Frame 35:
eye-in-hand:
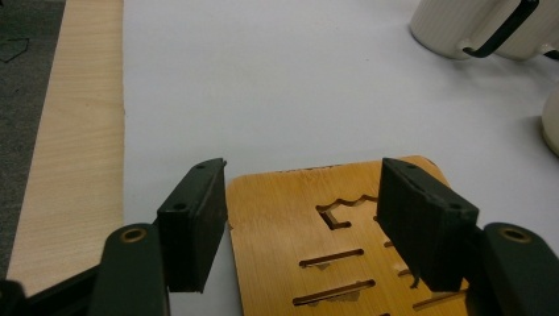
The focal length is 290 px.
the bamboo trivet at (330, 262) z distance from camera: 14.2 cm
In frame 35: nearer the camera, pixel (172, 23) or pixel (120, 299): Pixel (120, 299)
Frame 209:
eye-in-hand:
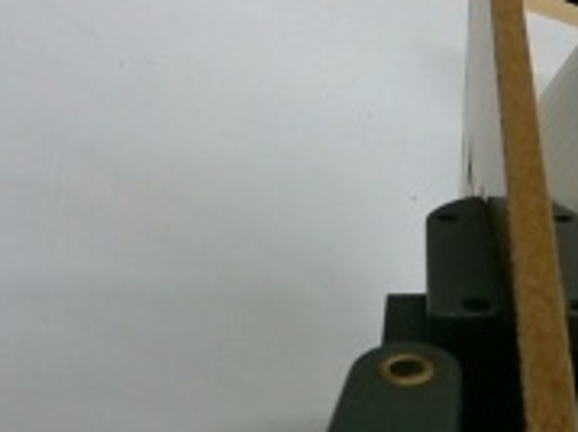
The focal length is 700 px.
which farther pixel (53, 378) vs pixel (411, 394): Pixel (53, 378)
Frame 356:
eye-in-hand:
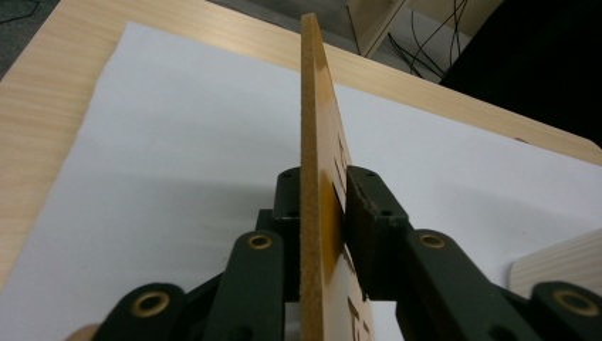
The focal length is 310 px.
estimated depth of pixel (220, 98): 22.4 cm
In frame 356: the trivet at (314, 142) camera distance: 7.9 cm
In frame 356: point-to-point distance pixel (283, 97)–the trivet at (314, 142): 18.1 cm
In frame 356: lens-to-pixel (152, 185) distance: 16.9 cm
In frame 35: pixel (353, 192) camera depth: 16.9 cm
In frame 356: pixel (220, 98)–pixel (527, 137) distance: 45.4 cm
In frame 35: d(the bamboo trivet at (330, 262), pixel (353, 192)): 4.6 cm
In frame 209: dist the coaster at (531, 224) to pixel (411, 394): 2.4 cm
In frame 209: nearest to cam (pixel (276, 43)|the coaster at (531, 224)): The coaster at (531, 224)
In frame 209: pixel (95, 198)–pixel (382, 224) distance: 11.6 cm
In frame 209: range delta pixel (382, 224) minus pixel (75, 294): 7.2 cm
